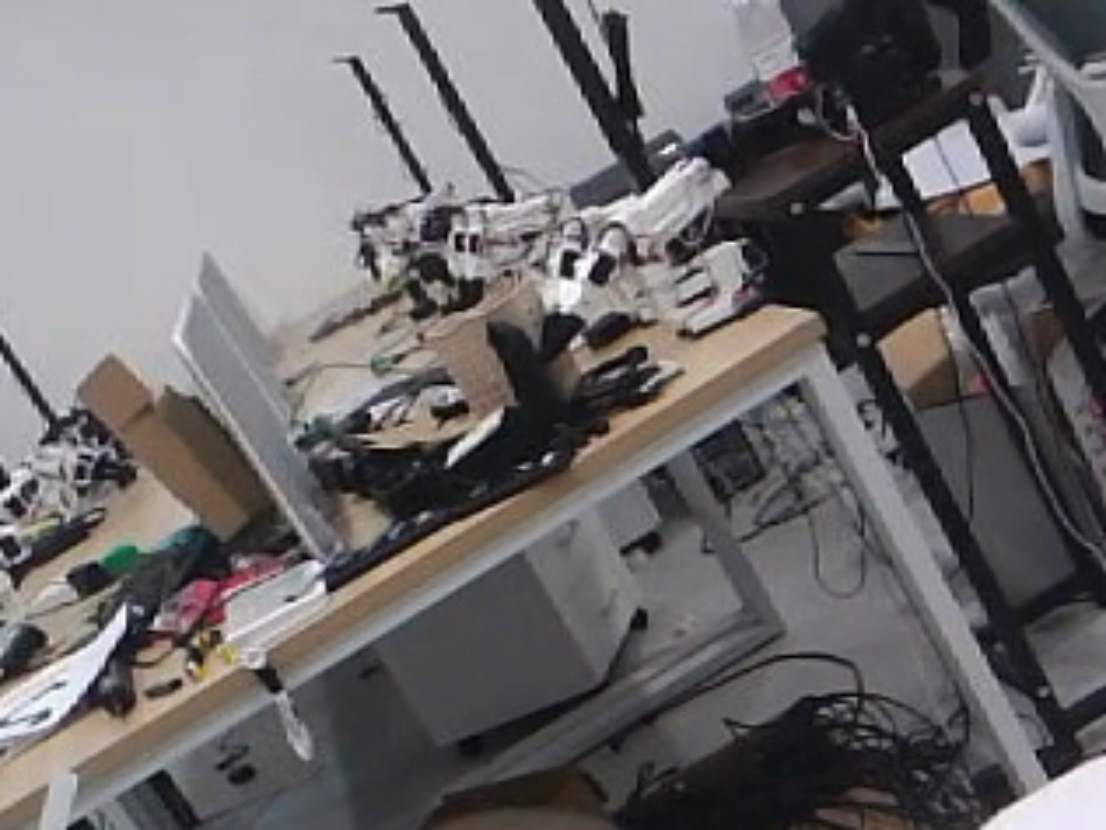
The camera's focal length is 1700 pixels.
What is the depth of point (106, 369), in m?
2.271
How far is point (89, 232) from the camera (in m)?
4.647
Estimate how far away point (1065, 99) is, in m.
2.482
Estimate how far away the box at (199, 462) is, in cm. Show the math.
Physical size ≈ 28.3 cm
Endpoints: (101, 364), (254, 517)
Size in pixels = sqrt((254 - 101)^2 + (517 - 364)^2) = 216 px
Distance from the camera = focal length * physical size / size in pixels = 1700 * 28.3 / 216 = 222.7 cm
